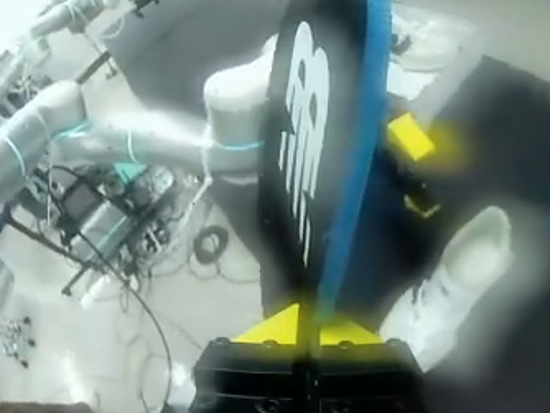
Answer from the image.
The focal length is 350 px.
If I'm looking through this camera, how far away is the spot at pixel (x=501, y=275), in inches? The spot at pixel (x=501, y=275) sits about 17.9 inches away.
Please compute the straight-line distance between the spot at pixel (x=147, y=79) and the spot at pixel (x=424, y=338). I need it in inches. Somewhere around 54.2 inches.
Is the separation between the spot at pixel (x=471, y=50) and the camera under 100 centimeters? Yep.
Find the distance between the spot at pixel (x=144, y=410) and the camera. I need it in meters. Depth: 1.459 meters.
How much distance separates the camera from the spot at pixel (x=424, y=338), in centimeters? About 39.7 centimeters from the camera.
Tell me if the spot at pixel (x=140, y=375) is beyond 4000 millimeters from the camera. Nope.
